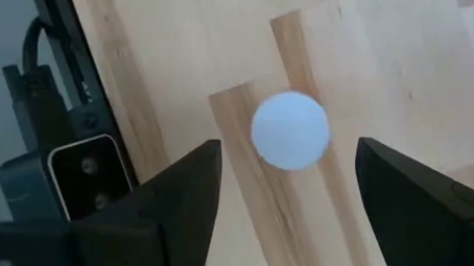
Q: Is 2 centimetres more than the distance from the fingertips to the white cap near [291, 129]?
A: yes
